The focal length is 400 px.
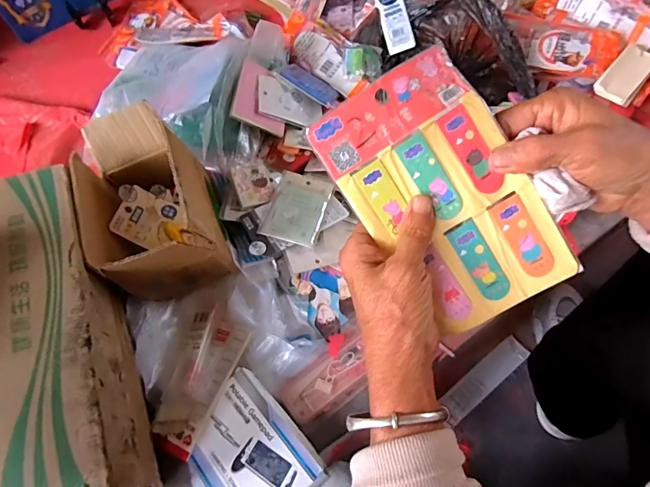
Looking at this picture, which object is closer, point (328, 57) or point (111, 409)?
point (111, 409)

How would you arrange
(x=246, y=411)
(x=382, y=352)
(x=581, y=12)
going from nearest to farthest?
(x=382, y=352) → (x=246, y=411) → (x=581, y=12)

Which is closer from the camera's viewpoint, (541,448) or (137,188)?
(137,188)

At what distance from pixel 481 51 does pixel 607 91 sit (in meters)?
0.22

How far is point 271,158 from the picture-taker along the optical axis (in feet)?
2.21

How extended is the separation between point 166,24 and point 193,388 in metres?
0.74

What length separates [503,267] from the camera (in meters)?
0.28

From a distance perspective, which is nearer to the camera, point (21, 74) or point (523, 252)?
point (523, 252)

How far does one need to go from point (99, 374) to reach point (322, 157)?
12.30 inches

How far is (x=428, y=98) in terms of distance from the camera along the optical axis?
0.26m

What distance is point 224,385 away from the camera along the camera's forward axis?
0.51 metres

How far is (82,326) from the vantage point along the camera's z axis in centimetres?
40.5

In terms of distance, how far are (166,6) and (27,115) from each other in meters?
0.36

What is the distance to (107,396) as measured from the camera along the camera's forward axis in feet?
1.28

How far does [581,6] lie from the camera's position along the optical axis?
2.341ft

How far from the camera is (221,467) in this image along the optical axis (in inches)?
18.48

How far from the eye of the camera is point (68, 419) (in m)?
0.36

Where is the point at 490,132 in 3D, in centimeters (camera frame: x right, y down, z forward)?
(10.5, -7.1, 25.8)

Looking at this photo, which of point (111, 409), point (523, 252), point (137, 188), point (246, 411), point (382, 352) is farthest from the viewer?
point (137, 188)

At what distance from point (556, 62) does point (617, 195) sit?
21.71 inches

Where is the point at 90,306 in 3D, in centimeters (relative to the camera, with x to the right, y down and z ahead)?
(-24.6, 6.6, 42.5)

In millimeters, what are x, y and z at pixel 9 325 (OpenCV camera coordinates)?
(-304, 79, 389)

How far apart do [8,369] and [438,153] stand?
1.367ft
